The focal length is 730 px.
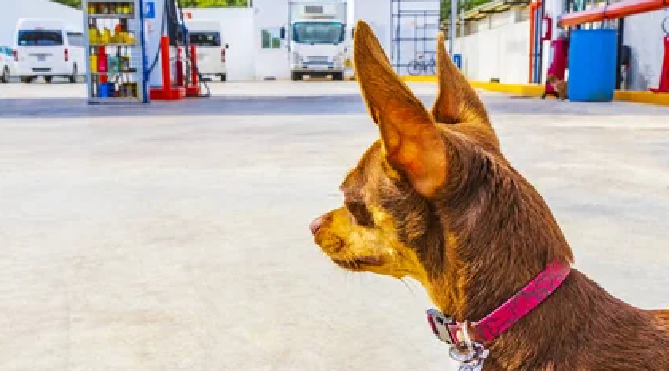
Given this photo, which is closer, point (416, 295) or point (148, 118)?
point (416, 295)

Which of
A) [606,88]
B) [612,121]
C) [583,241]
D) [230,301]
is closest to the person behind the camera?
[230,301]

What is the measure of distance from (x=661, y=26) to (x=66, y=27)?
74.4 ft

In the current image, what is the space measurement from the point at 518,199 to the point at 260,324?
4.96 ft

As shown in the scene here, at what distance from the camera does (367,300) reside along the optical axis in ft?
9.64

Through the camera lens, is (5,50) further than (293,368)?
Yes

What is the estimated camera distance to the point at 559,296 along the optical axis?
136cm

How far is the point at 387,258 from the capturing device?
60.4 inches

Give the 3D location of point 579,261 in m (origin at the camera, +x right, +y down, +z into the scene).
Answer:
(1.10, 0.34, 3.27)

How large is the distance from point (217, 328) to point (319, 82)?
2841cm

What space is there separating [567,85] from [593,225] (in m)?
13.1

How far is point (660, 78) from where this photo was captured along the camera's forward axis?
1567cm

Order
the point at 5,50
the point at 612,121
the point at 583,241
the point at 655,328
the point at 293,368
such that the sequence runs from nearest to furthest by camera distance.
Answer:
the point at 655,328
the point at 293,368
the point at 583,241
the point at 612,121
the point at 5,50

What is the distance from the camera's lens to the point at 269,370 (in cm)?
228

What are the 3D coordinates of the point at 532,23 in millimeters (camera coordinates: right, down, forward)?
(5656, -4630, 20893)

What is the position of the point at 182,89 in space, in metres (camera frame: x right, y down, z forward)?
(-3.69, -2.31, 17.72)

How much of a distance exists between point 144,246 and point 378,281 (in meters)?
1.27

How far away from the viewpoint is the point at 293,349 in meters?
2.43

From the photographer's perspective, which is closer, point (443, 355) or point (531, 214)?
point (531, 214)

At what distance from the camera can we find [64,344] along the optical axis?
8.14 feet

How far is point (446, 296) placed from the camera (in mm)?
1431

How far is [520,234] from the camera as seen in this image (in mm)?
1356

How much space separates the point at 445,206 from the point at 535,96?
60.4ft
